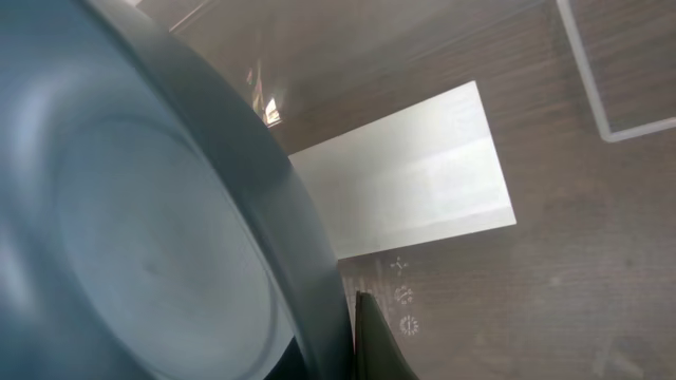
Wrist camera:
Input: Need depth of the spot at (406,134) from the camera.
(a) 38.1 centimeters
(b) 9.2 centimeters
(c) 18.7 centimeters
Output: c
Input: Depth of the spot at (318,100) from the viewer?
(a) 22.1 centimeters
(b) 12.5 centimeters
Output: a
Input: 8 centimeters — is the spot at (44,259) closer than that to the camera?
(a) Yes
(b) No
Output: b
